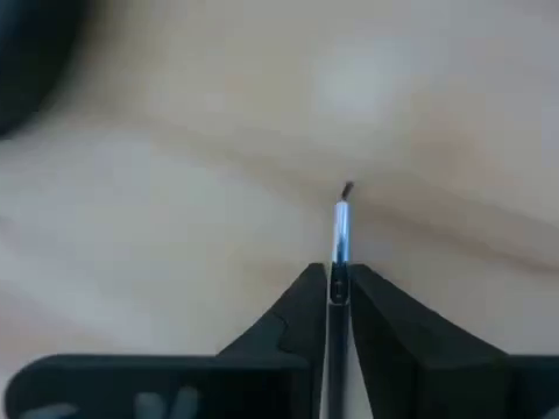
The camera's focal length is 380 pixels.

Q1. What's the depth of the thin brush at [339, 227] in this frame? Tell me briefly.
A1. 11.7 cm.

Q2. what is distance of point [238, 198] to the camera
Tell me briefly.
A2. It's 12.8 cm away.

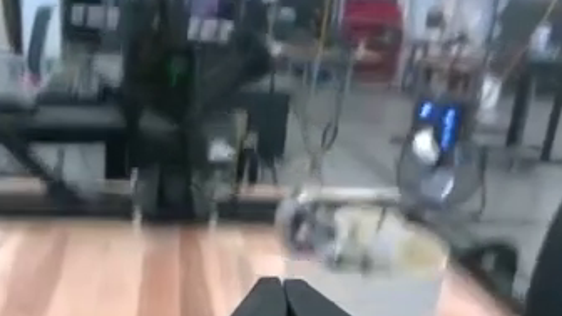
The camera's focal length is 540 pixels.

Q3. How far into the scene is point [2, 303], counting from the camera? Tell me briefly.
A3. Maybe 50.3 cm.

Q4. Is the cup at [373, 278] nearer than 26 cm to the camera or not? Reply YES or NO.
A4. NO

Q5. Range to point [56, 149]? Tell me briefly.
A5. Approximately 105.9 cm.

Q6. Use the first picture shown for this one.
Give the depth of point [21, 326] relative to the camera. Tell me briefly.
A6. Somewhere near 15.7 cm.

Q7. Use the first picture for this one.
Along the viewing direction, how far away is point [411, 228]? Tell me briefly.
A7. It's roughly 11.3 cm from the lens.

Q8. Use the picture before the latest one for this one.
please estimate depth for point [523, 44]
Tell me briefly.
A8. Close to 10.1 cm.

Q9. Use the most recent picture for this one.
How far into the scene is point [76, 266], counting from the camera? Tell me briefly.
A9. Close to 59.3 cm.

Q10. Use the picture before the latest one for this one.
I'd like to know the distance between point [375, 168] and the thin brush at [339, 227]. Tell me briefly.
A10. Roughly 2.1 cm in a straight line.

